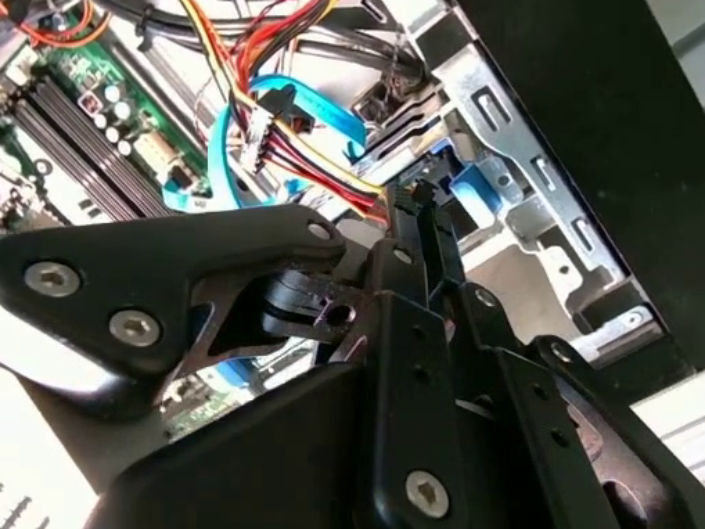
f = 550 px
Operator: Depth of the spot at pixel (10, 507) from the viewer?
a. 5 centimetres b. 9 centimetres c. 19 centimetres d. 37 centimetres
Robot: d
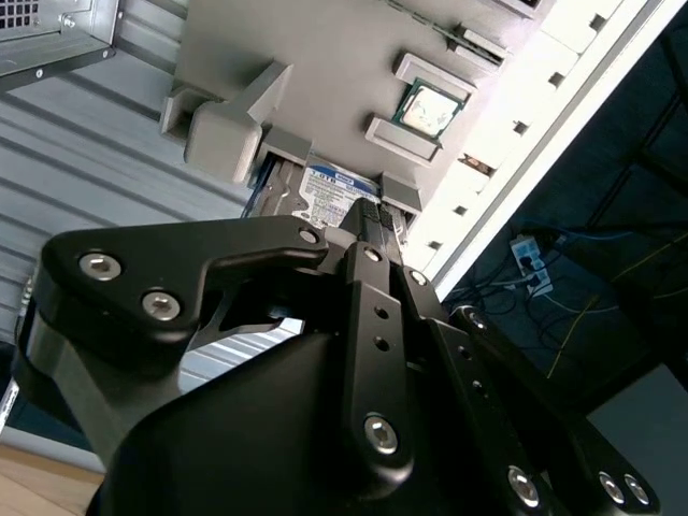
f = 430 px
Operator: Depth of the spot at pixel (46, 54) from the viewer?
a. 5 centimetres b. 11 centimetres c. 24 centimetres d. 2 centimetres
Robot: c
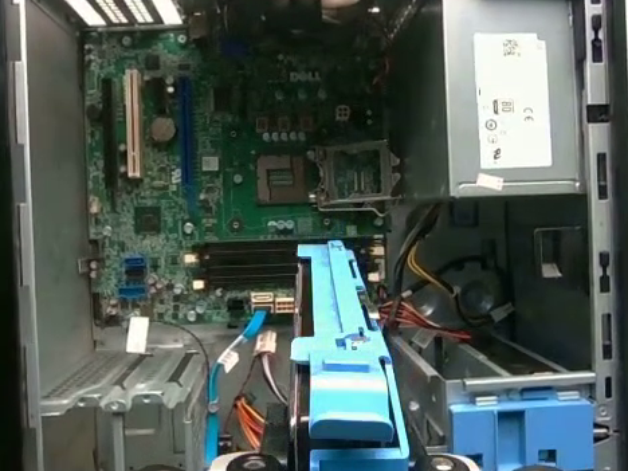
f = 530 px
Operator: Depth of the spot at pixel (489, 172) from the viewer?
a. 31 centimetres b. 66 centimetres c. 141 centimetres
Robot: a
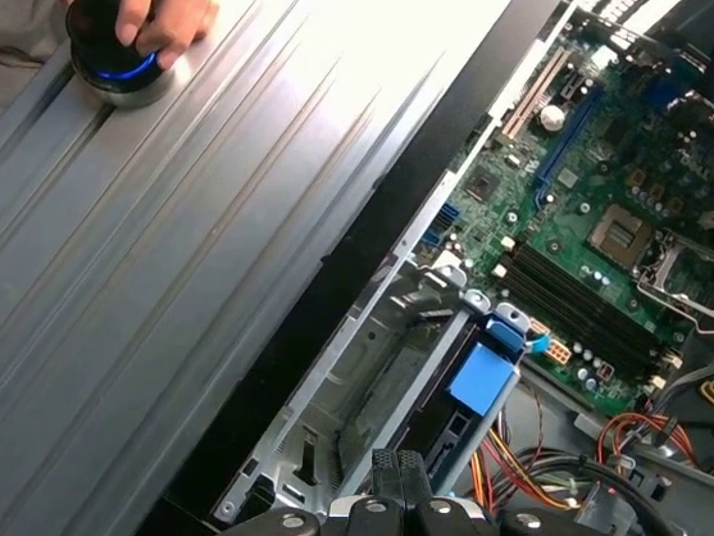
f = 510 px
Operator: Depth of the spot at pixel (697, 367) from the viewer?
a. 19 centimetres b. 38 centimetres
Robot: b
